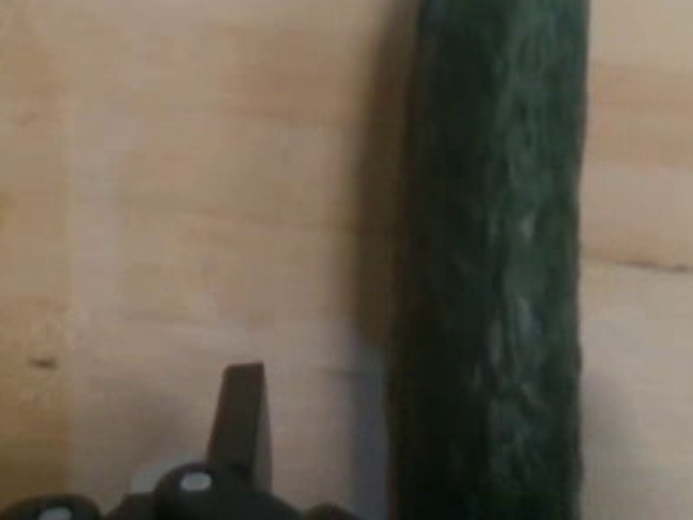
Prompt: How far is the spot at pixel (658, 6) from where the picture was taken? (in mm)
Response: 253 millimeters

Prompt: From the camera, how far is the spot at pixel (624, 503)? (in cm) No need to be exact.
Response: 23 centimeters

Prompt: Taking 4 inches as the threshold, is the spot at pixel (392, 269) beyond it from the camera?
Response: Yep

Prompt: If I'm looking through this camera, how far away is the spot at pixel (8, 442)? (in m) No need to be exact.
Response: 0.22 meters

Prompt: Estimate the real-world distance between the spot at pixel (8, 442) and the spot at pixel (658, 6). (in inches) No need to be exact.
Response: 7 inches

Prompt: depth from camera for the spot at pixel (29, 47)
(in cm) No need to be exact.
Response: 24 centimeters

